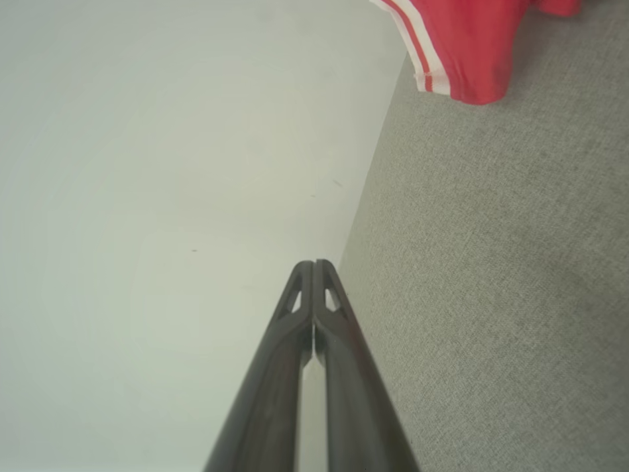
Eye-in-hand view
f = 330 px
From the lens, the spot at pixel (618, 87) is about 0.138 m away.
The spot at pixel (202, 99) has a depth from the camera of 0.467 m.
In this photo, of the spot at pixel (243, 73) and the spot at pixel (500, 67), the more distant one is the spot at pixel (243, 73).
The depth of the spot at pixel (29, 274) is 0.507 m.
The estimated depth of the spot at pixel (28, 112) from the camera is 0.437 m.
